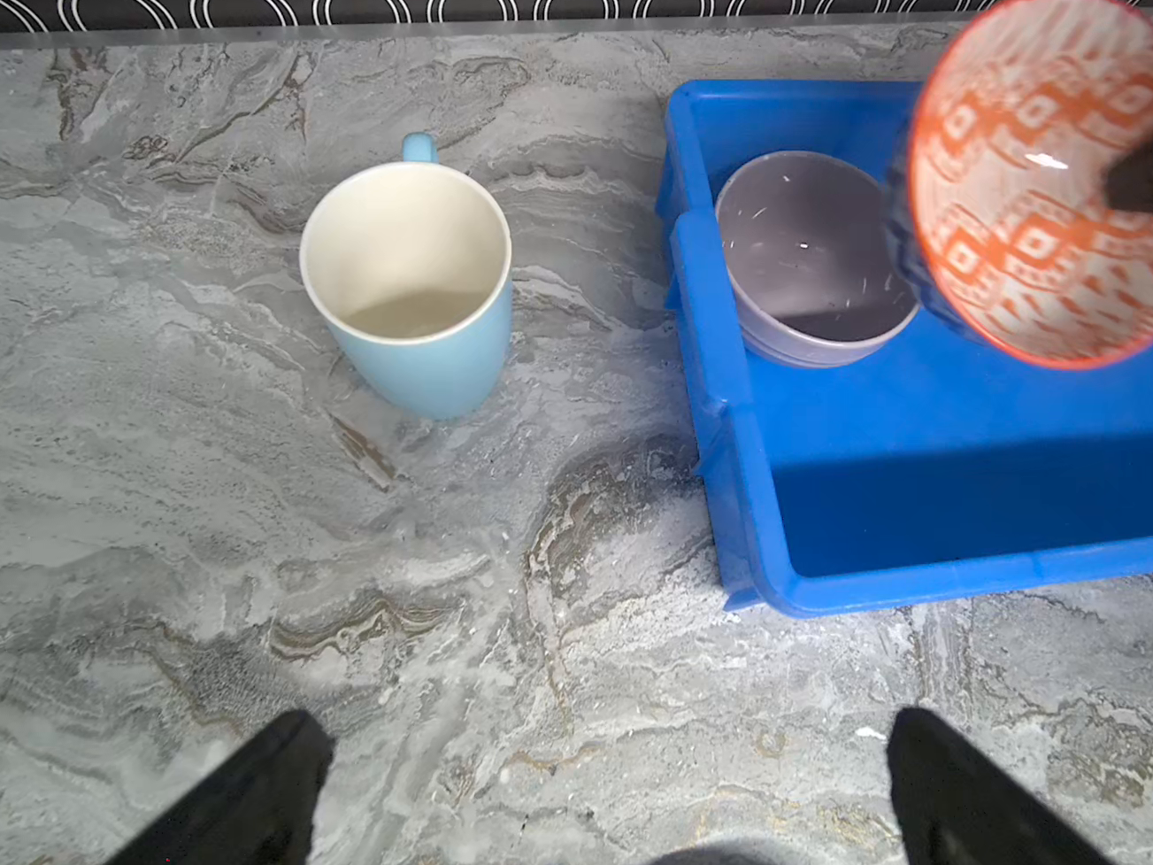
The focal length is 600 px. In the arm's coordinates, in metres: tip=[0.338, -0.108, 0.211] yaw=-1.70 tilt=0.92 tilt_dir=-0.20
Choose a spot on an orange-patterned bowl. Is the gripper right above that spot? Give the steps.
Orange-patterned bowl: at (1056, 81)
Spot straight below the gripper: (560, 727)
Offset right in the picture ≈ 0.172 m
Offset up in the picture ≈ 0.202 m
Picture right, in the arm's axes = (cos(yaw), sin(yaw)) = (cos(-1.70), sin(-1.70)) = (-0.129, -0.992)
Picture up, in the arm's axes = (-sin(yaw), cos(yaw)) = (0.992, -0.129)
Move = offset right × picture right + offset up × picture up = 0.172 × (-0.129, -0.992) + 0.202 × (0.992, -0.129) = (0.178, -0.197) m
Goal = tip + move = (0.338, -0.108) + (0.178, -0.197) = (0.516, -0.305) m
Length of the move = √(0.178² + (-0.197)²) = 0.266 m
Lined up (within 0.02 m)? 0.266 ≥ 0.02, so no
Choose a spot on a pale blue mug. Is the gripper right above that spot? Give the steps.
Pale blue mug: at (407, 233)
Spot straight below the gripper: (560, 727)
Offset right in the picture ≈ -0.080 m
Offset up in the picture ≈ 0.194 m
Picture right, in the arm's axes = (cos(yaw), sin(yaw)) = (cos(-1.70), sin(-1.70)) = (-0.129, -0.992)
Picture up, in the arm's axes = (-sin(yaw), cos(yaw)) = (0.992, -0.129)
Move = offset right × picture right + offset up × picture up = -0.080 × (-0.129, -0.992) + 0.194 × (0.992, -0.129) = (0.203, 0.054) m
Goal = tip + move = (0.338, -0.108) + (0.203, 0.054) = (0.541, -0.054) m
Length of the move = √(0.203² + 0.054²) = 0.210 m
Lined up (within 0.02 m)? 0.210 ≥ 0.02, so no
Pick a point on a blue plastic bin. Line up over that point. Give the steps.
Blue plastic bin: at (926, 473)
Spot straight below the gripper: (560, 727)
Offset right in the picture ≈ 0.205 m
Offset up in the picture ≈ 0.120 m
Picture right, in the arm's axes = (cos(yaw), sin(yaw)) = (cos(-1.70), sin(-1.70)) = (-0.129, -0.992)
Picture up, in the arm's axes = (-sin(yaw), cos(yaw)) = (0.992, -0.129)
Move = offset right × picture right + offset up × picture up = 0.205 × (-0.129, -0.992) + 0.120 × (0.992, -0.129) = (0.093, -0.219) m
Goal = tip + move = (0.338, -0.108) + (0.093, -0.219) = (0.431, -0.327) m
Length of the move = √(0.093² + (-0.219)²) = 0.238 m
Already lined up (within 0.02 m)? 0.238 ≥ 0.02, so no
